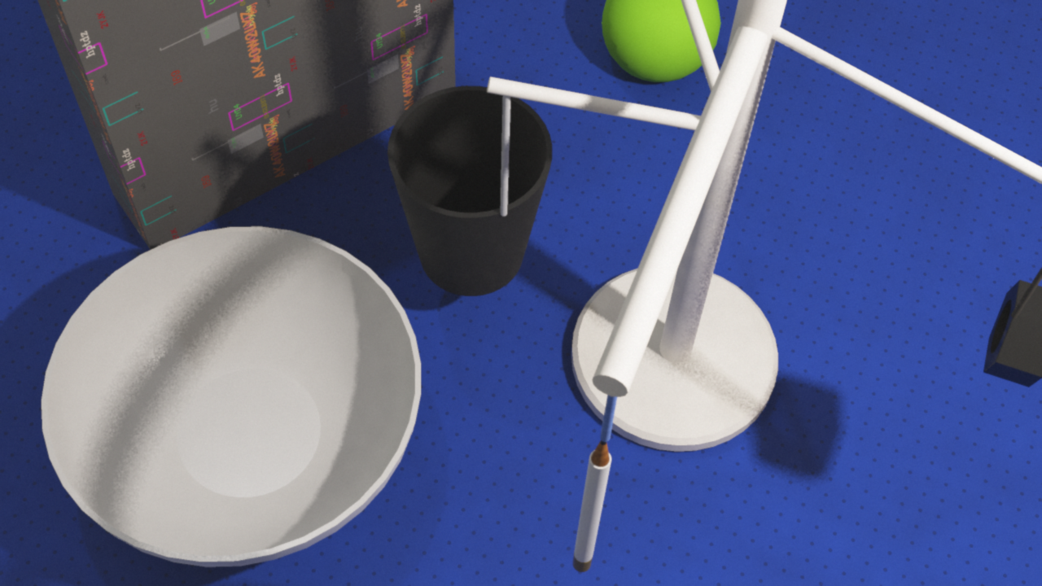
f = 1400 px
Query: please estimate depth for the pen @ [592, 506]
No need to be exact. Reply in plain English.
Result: 575 millimetres from the camera.
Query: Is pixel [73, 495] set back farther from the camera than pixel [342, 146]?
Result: No.
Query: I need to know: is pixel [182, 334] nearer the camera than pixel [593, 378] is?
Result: No.
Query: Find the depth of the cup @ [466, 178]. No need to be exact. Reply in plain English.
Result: 789 millimetres.
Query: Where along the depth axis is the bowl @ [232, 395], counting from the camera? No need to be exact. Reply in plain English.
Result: Roughly 794 millimetres from the viewpoint.
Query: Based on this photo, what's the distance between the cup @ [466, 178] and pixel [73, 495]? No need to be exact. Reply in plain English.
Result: About 270 millimetres, straight-line.
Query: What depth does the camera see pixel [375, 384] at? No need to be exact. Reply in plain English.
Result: Its depth is about 782 millimetres.
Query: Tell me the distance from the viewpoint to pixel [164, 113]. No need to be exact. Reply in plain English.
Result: It's 762 millimetres away.
